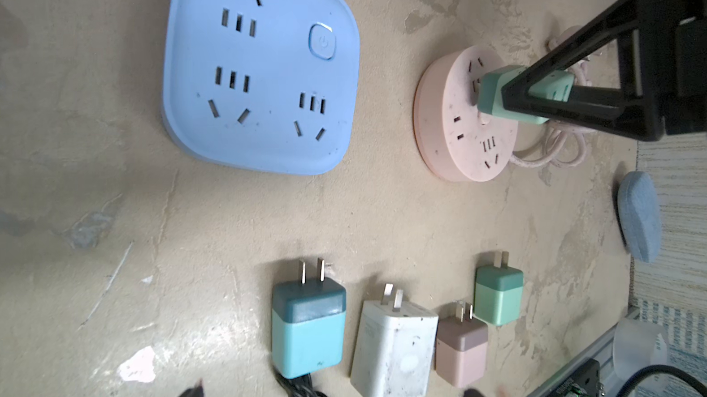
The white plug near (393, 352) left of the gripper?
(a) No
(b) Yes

(a)

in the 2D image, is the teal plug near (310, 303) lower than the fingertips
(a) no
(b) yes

(a)

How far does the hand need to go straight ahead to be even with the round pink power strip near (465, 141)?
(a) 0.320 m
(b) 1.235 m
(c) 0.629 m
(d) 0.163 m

(d)

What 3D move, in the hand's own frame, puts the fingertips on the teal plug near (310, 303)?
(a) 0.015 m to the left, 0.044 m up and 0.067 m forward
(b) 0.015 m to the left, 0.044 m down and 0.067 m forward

(b)

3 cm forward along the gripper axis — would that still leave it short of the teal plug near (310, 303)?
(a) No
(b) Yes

(b)

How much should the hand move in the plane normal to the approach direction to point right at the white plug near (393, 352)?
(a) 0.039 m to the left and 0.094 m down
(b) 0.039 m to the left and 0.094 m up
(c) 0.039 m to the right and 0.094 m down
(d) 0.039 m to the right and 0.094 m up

(c)

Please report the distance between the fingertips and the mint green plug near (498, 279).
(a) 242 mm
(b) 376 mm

(a)

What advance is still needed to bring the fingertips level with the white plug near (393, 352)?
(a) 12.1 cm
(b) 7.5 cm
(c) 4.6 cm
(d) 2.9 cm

(b)

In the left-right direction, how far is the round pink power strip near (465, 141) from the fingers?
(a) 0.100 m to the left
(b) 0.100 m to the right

(b)

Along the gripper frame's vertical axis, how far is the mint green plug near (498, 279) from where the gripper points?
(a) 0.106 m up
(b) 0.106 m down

(b)

